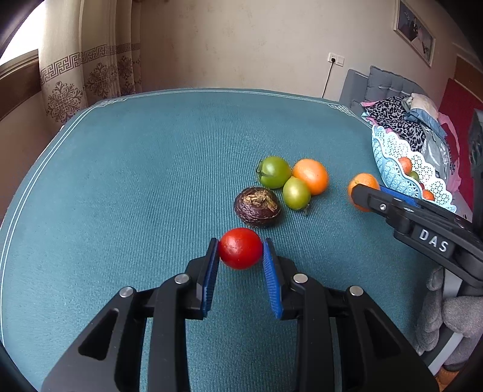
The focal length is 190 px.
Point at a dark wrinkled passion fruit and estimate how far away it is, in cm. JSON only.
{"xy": [257, 206], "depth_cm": 15.5}
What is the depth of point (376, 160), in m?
0.224
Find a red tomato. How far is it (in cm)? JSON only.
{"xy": [241, 248], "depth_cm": 11.4}
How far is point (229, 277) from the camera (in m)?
0.134
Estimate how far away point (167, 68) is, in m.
1.030
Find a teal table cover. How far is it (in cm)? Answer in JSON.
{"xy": [150, 166], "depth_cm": 19.9}
